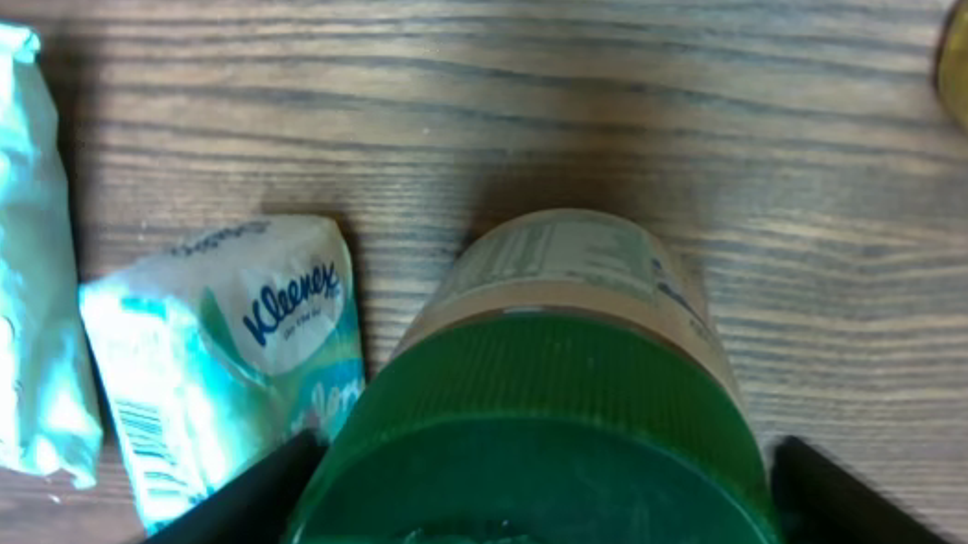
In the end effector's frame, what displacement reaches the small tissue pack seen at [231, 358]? Left: 6.0 cm, up: 0.8 cm, forward: 1.6 cm.
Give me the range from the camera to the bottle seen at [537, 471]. 6.5 cm.
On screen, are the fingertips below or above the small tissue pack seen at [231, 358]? Below.
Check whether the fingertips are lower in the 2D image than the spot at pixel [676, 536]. No.
